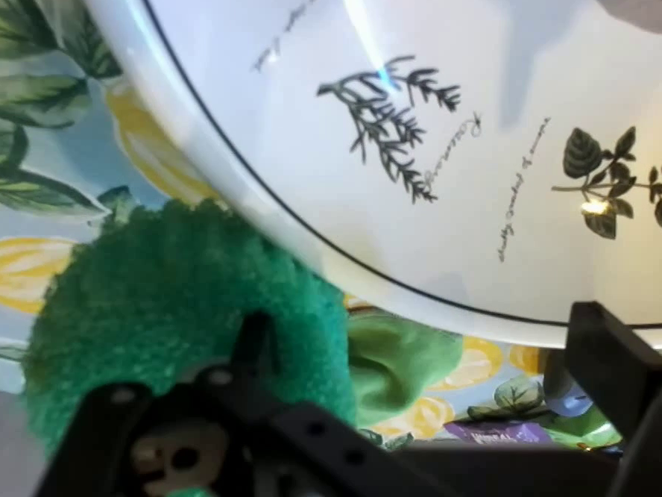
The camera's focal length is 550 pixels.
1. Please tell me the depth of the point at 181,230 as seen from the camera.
~156mm.
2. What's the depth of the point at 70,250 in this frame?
~258mm.
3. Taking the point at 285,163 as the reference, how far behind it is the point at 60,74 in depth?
~42mm.
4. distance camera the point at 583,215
~206mm.
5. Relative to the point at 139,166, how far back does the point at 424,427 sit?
~220mm.
